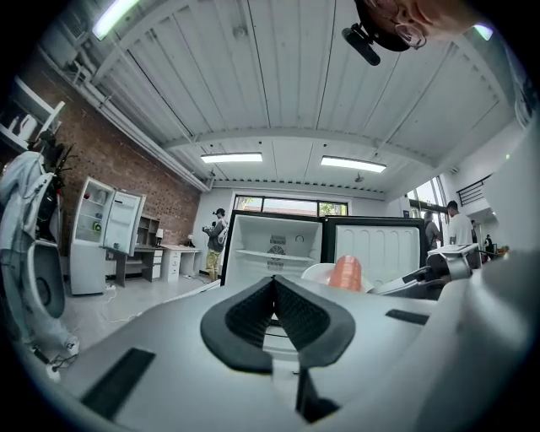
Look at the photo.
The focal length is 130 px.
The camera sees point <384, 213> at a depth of 125 in.
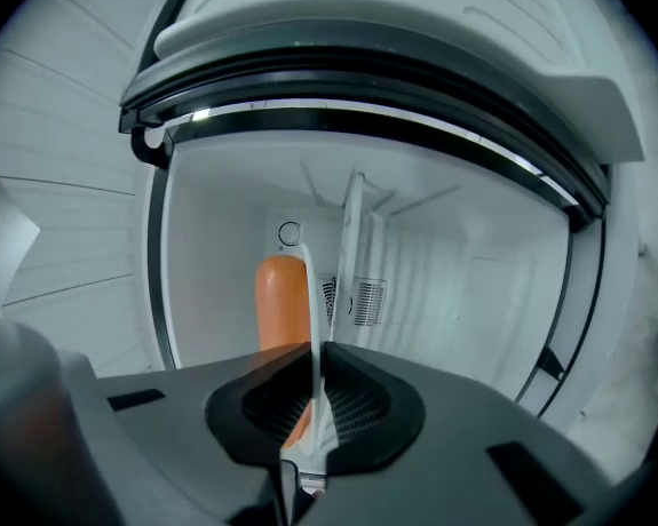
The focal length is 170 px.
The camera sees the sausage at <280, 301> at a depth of 5 in.
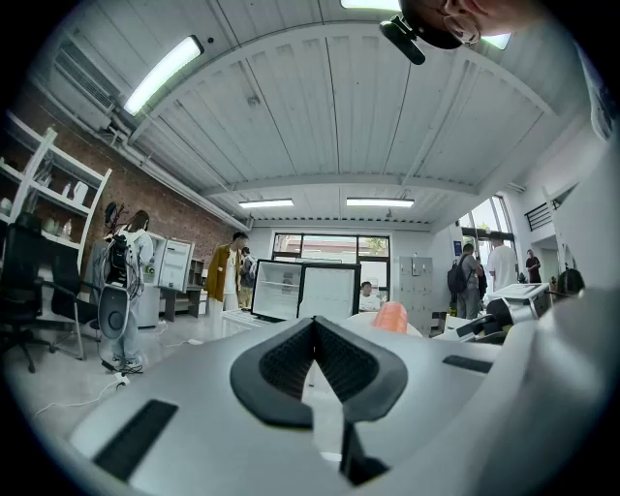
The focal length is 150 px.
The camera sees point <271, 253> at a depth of 169 in.
